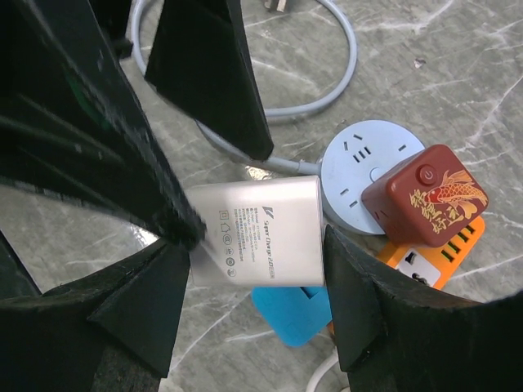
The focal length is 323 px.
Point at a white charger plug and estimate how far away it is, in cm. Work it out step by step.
Position in the image: (257, 229)
Opposite edges: (205, 240), (323, 230)
Size in the image = sqrt((323 - 205)^2 + (240 - 230)^2) = 118 px
Physical size: about 4.9 cm
Distance = focal length * physical size / size in the image = 323 * 4.9 / 118 = 13.4 cm
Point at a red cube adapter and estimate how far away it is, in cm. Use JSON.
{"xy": [425, 197], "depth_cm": 21.4}
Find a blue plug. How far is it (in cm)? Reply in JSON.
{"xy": [294, 314], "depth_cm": 26.8}
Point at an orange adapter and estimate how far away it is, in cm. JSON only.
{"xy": [445, 254], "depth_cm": 26.8}
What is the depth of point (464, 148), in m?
0.315
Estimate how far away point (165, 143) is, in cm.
29.8
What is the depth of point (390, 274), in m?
0.089
